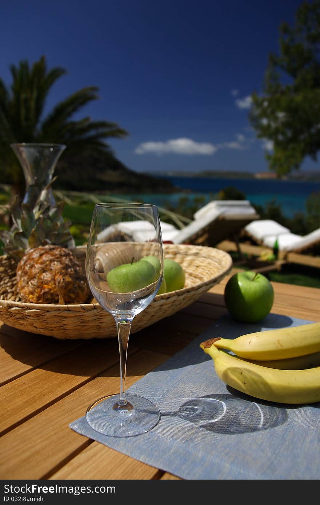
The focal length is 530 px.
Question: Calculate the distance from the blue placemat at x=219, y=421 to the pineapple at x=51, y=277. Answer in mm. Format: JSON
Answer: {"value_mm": 312}

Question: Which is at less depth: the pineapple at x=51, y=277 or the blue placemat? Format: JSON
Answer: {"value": "blue placemat"}

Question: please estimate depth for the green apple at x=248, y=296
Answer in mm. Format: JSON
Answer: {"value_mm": 785}

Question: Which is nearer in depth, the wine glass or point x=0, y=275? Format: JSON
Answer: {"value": "wine glass"}

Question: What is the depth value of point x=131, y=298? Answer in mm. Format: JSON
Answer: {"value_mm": 525}

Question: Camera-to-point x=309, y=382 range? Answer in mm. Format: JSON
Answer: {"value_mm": 569}

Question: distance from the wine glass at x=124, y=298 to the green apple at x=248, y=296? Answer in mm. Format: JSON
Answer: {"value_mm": 312}

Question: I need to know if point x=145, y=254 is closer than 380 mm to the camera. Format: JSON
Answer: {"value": false}

